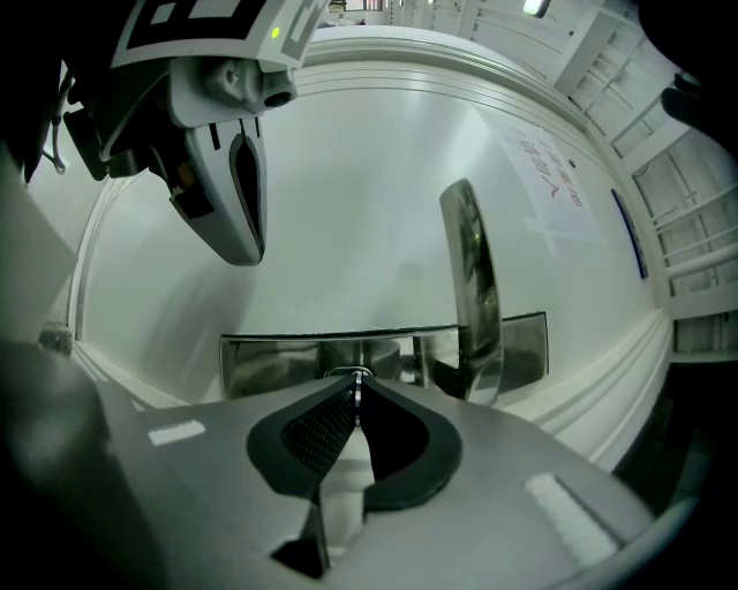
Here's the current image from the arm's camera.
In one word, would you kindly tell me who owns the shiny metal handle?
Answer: Sorry, I can't tell who owns it from the photo.
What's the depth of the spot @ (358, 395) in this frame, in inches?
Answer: 3.9 in, roughly.
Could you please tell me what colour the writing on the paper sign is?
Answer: Red or pinkish.
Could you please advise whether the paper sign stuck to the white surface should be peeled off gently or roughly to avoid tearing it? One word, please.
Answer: Gently.
